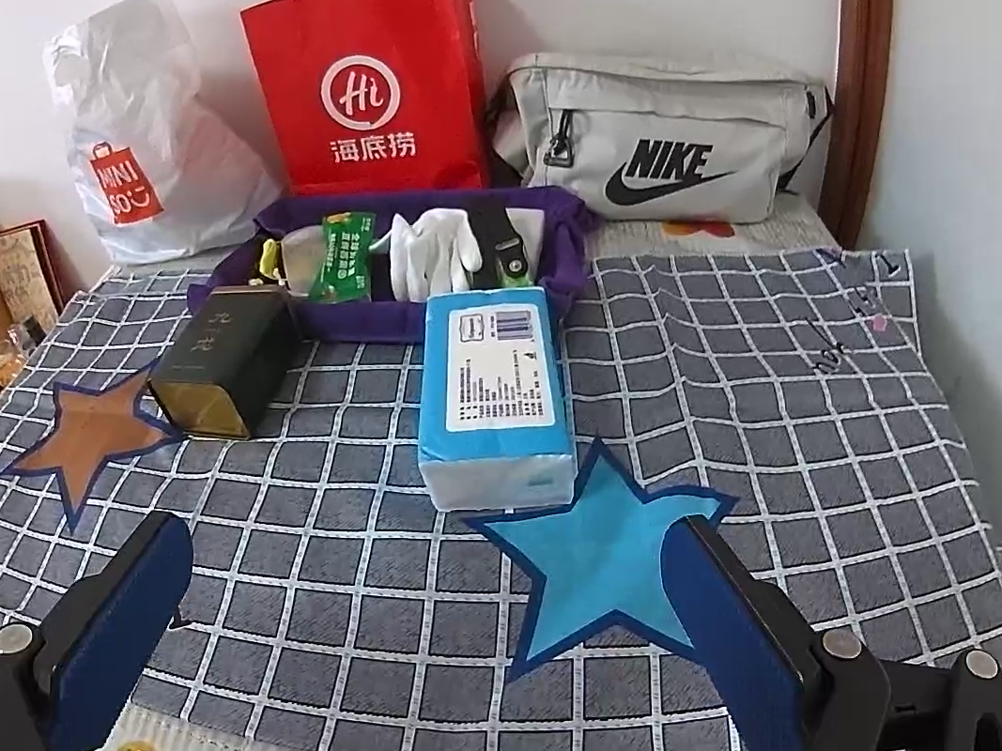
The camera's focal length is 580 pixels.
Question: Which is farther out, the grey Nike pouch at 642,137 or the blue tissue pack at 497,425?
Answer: The grey Nike pouch is farther.

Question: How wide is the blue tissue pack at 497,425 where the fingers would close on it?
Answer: Around 8.7 cm across.

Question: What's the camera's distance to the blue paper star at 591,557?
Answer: Estimated at 31.4 cm.

